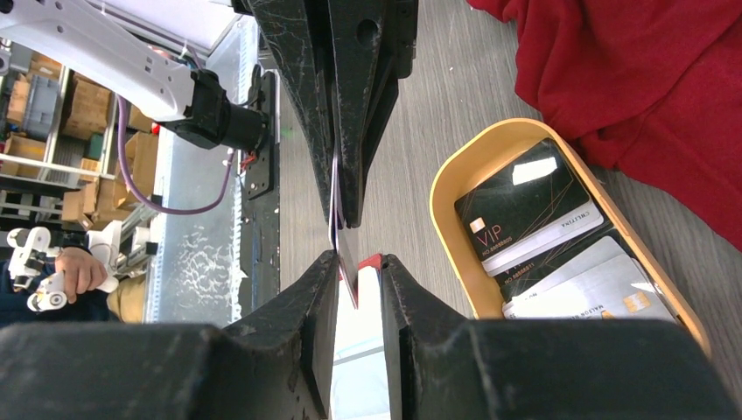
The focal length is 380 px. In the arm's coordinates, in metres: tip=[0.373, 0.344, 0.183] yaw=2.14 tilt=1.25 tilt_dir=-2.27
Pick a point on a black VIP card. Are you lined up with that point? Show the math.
Black VIP card: pixel (529, 196)
Where the gripper would land, going straight down: (514, 283)
Error right in the picture ≈ 0.018 m
Error up in the picture ≈ 0.058 m
Picture right, in the arm's axes = (cos(yaw), sin(yaw)) = (cos(2.14), sin(2.14)) = (-0.539, 0.842)
Picture up, in the arm's axes = (-sin(yaw), cos(yaw)) = (-0.842, -0.539)
Move = error right · picture right + error up · picture up = 0.018 · (-0.539, 0.842) + 0.058 · (-0.842, -0.539) = (-0.059, -0.016) m
Goal = tip + move = (0.373, 0.344) + (-0.059, -0.016) = (0.314, 0.328) m
Length of the move = √((-0.059)² + (-0.016)²) = 0.061 m
Lined up (within 0.02 m)? 0.061 ≥ 0.02, so no
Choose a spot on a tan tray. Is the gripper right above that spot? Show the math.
Tan tray: pixel (514, 135)
Where the gripper would land, going straight down: (514, 283)
Error right in the picture ≈ 0.018 m
Error up in the picture ≈ 0.100 m
Picture right, in the arm's axes = (cos(yaw), sin(yaw)) = (cos(2.14), sin(2.14)) = (-0.539, 0.842)
Picture up, in the arm's axes = (-sin(yaw), cos(yaw)) = (-0.842, -0.539)
Move = error right · picture right + error up · picture up = 0.018 · (-0.539, 0.842) + 0.100 · (-0.842, -0.539) = (-0.094, -0.039) m
Goal = tip + move = (0.373, 0.344) + (-0.094, -0.039) = (0.279, 0.305) m
Length of the move = √((-0.094)² + (-0.039)²) = 0.102 m
Lined up (within 0.02 m)? 0.102 ≥ 0.02, so no
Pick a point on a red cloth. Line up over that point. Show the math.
Red cloth: pixel (629, 79)
Where the gripper would land, going straight down: (514, 283)
Error right in the picture ≈ 0.088 m
Error up in the picture ≈ 0.117 m
Picture right, in the arm's axes = (cos(yaw), sin(yaw)) = (cos(2.14), sin(2.14)) = (-0.539, 0.842)
Picture up, in the arm's axes = (-sin(yaw), cos(yaw)) = (-0.842, -0.539)
Move = error right · picture right + error up · picture up = 0.088 · (-0.539, 0.842) + 0.117 · (-0.842, -0.539) = (-0.146, 0.011) m
Goal = tip + move = (0.373, 0.344) + (-0.146, 0.011) = (0.227, 0.355) m
Length of the move = √((-0.146)² + 0.011²) = 0.146 m
Lined up before moving (within 0.02 m)? 0.146 ≥ 0.02, so no
